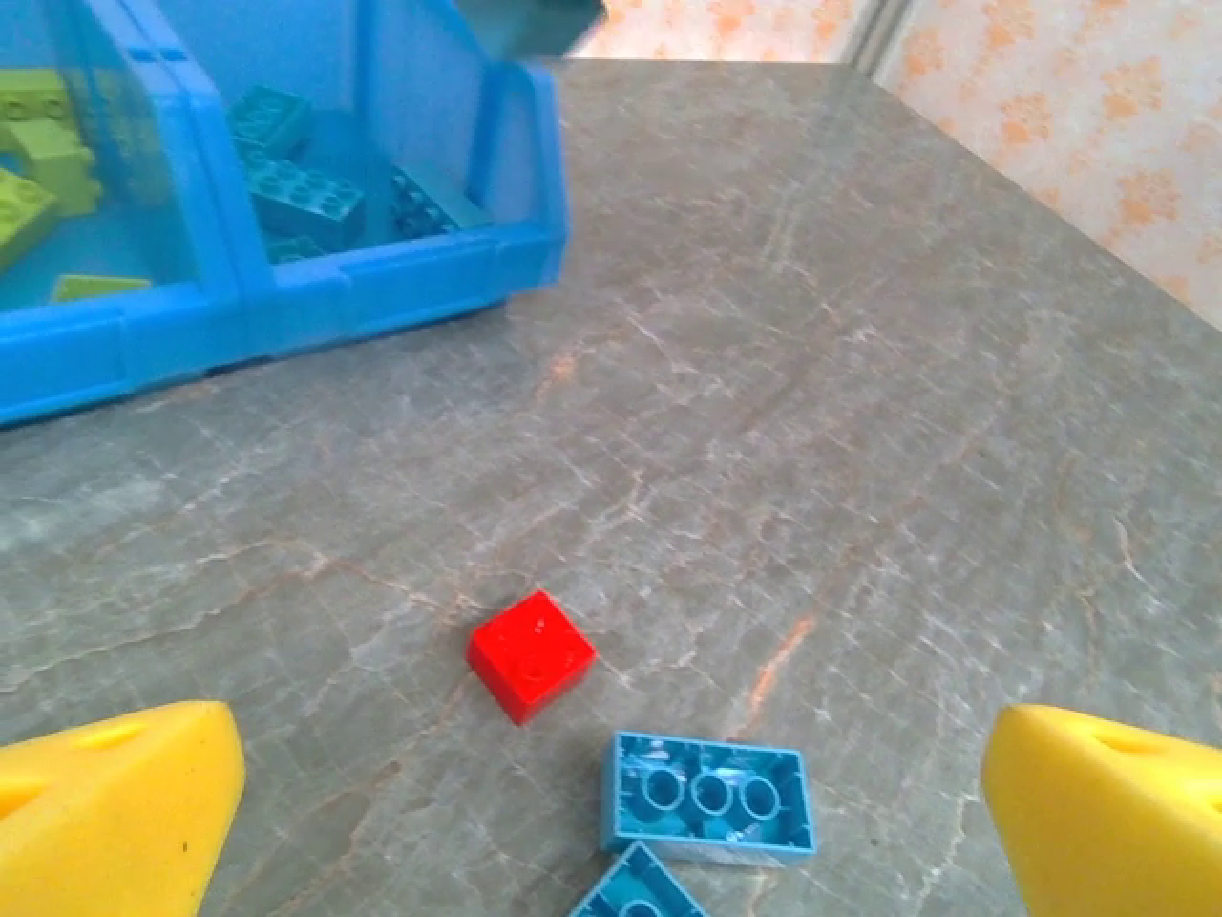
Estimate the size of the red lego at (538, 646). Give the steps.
Actual size ≈ 3.5 cm
Endpoints: (488, 685), (570, 623)
Apparent size = √((570 − 488)² + (685 − 623)²) = 103 px
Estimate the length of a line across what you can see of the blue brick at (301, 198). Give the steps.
Actual size ≈ 3.7 cm
Endpoints: (289, 236), (311, 170)
Apparent size = √((311 − 289)² + (236 − 170)²) = 70 px
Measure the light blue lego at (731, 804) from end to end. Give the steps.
Actual size ≈ 6.6 cm
Endpoints: (605, 790), (810, 813)
Apparent size = √((810 − 605)² + (813 − 790)²) = 206 px
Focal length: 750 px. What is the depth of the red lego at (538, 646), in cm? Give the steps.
Depth = focal length × actual size / apparent size = 750 × 3.5 / 103 = 25.5 cm
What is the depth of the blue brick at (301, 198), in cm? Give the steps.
Depth = focal length × actual size / apparent size = 750 × 3.7 / 70 = 39.6 cm
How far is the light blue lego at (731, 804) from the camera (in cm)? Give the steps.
Depth = focal length × actual size / apparent size = 750 × 6.6 / 206 = 24.0 cm
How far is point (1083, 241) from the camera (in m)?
0.653
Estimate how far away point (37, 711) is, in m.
0.222
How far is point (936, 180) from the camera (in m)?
0.662
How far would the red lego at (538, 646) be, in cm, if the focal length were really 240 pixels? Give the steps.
Depth = focal length × actual size / apparent size = 240 × 3.5 / 103 = 8.2 cm
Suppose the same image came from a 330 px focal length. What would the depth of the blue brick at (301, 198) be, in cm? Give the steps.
Depth = focal length × actual size / apparent size = 330 × 3.7 / 70 = 17.4 cm
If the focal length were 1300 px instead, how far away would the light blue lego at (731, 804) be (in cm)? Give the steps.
Depth = focal length × actual size / apparent size = 1300 × 6.6 / 206 = 41.7 cm
